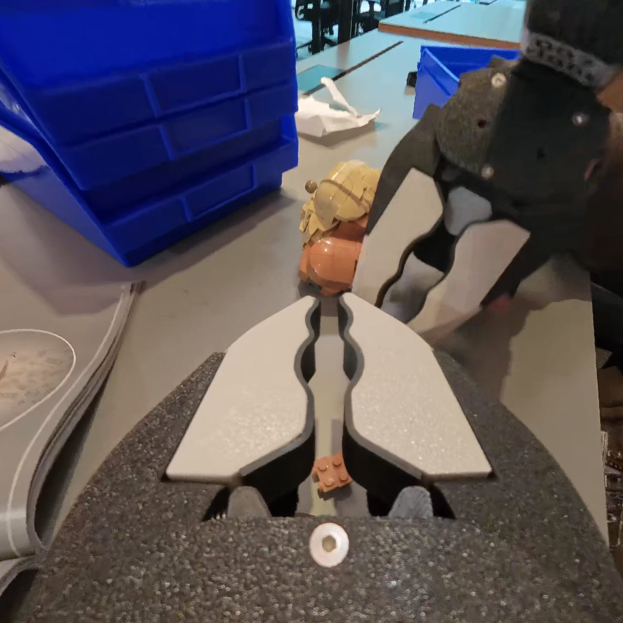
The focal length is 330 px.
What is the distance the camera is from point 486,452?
64 millimetres

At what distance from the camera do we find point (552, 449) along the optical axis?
0.178m

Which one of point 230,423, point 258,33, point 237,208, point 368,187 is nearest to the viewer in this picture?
point 230,423

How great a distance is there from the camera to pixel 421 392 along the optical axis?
0.079 meters

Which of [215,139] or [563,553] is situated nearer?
[563,553]

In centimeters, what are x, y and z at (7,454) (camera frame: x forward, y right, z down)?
(15.4, -13.6, 6.5)

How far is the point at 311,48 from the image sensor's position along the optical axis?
3.862 meters

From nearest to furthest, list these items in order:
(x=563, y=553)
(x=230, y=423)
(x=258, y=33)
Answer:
1. (x=563, y=553)
2. (x=230, y=423)
3. (x=258, y=33)

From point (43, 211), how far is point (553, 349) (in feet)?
1.526

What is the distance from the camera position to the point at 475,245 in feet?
0.514

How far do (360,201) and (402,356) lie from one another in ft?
0.547

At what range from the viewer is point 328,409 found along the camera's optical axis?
0.645 ft

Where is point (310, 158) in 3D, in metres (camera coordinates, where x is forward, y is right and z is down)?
(0.427, 0.001, -0.195)

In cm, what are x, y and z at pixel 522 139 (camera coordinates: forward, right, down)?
(14.7, 9.8, -7.9)

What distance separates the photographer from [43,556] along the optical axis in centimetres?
14.8

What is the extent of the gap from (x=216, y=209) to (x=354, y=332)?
257 mm

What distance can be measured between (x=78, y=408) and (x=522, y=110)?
0.267 m

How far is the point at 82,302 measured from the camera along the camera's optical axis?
25.2 cm

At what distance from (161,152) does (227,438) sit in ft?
0.756

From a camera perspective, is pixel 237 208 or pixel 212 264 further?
pixel 237 208

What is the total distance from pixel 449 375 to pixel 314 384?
0.435 feet

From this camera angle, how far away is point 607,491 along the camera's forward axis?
178 mm
